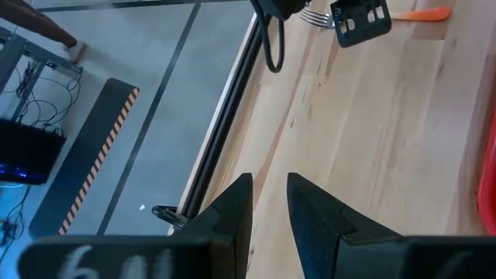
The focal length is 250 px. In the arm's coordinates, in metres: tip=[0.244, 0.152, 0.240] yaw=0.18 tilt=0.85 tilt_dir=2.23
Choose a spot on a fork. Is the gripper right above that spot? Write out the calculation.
Fork: at (438, 14)
Going straight down, the gripper lands at: (351, 223)
Error right in the image ≈ 0.153 m
Error up in the image ≈ 0.265 m
Image right, in the arm's axes = (cos(yaw), sin(yaw)) = (cos(0.18), sin(0.18)) = (0.984, 0.179)
Image up, in the arm's axes = (-sin(yaw), cos(yaw)) = (-0.179, 0.984)
Move = error right × image right + error up × image up = 0.153 × (0.984, 0.179) + 0.265 × (-0.179, 0.984) = (0.103, 0.288) m
New position = tip + move = (0.244, 0.152) + (0.103, 0.288) = (0.347, 0.440) m
Distance to move = √(0.103² + 0.288²) = 0.306 m
Lined up (within 0.02 m)? 0.306 ≥ 0.02, so no
